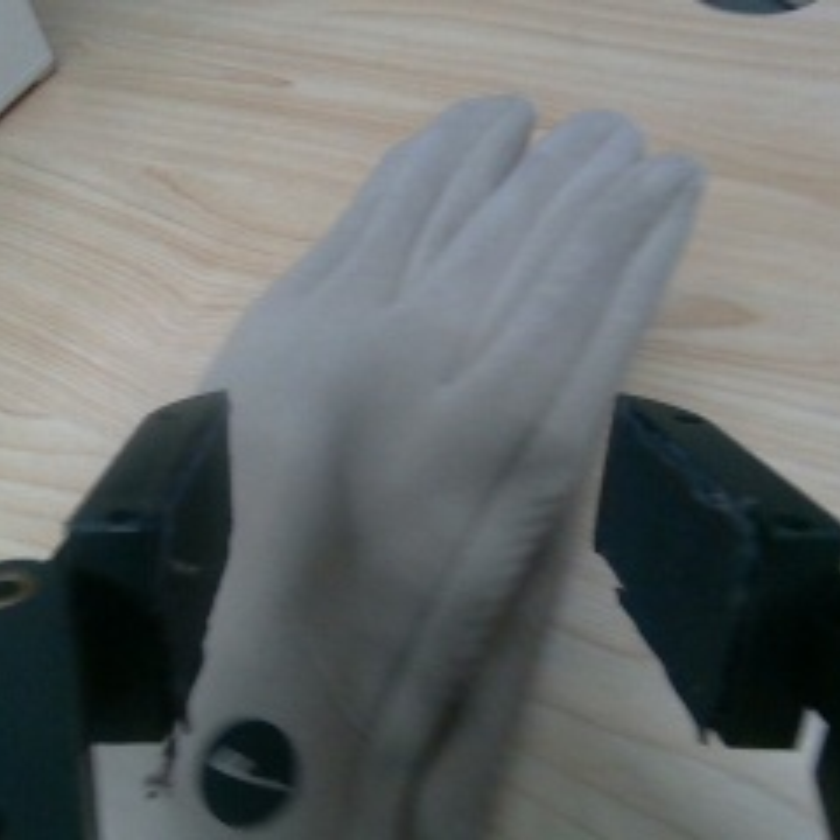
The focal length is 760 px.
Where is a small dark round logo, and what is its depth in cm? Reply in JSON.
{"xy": [246, 761], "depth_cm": 9.8}
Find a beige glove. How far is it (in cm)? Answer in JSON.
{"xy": [421, 362], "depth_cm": 15.1}
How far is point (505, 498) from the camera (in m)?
0.138
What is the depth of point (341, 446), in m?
0.140
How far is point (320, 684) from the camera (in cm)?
11.1
